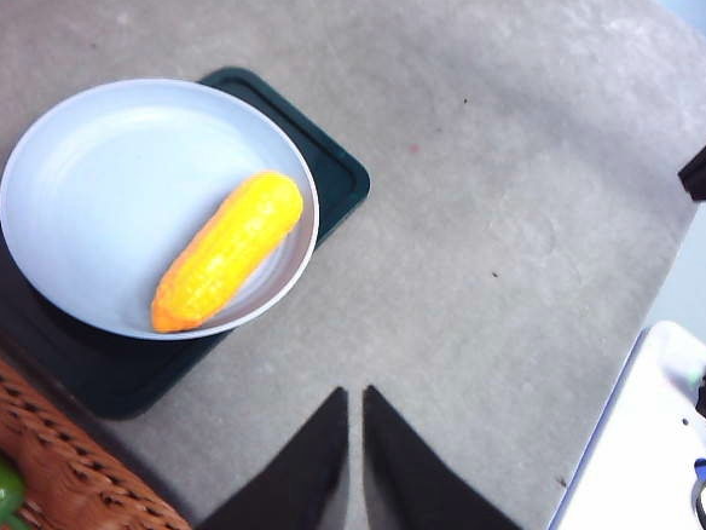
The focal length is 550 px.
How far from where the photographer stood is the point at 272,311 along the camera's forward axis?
1.273 ft

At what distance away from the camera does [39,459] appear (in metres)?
0.27

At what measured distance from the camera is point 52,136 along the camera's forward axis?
37.0cm

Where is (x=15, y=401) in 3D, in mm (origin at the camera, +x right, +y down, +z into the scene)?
(-162, 66, 266)

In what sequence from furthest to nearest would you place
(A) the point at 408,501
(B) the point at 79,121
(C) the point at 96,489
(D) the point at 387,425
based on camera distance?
(B) the point at 79,121, (C) the point at 96,489, (D) the point at 387,425, (A) the point at 408,501

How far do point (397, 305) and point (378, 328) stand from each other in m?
0.03

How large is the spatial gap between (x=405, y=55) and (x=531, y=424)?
0.36 metres

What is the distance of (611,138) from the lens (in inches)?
22.69

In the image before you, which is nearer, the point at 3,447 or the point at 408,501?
the point at 408,501

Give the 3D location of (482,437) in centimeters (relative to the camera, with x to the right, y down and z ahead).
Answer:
(9.2, 12.3, 39.0)

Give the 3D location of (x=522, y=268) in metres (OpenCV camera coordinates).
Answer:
(0.145, 0.003, 0.468)

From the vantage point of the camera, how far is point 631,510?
1.292 feet

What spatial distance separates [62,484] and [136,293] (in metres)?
0.13

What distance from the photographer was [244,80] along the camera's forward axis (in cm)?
46.6

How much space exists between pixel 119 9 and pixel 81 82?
8.8cm

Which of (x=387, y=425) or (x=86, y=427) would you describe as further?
(x=86, y=427)

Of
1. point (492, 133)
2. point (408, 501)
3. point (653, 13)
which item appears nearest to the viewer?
point (408, 501)

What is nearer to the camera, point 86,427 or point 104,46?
point 86,427

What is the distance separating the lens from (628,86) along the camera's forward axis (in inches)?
24.61

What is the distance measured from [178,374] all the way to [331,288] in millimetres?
124

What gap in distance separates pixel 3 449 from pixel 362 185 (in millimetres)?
299

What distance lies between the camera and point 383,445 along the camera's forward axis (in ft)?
0.30

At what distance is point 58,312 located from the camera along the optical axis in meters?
0.35
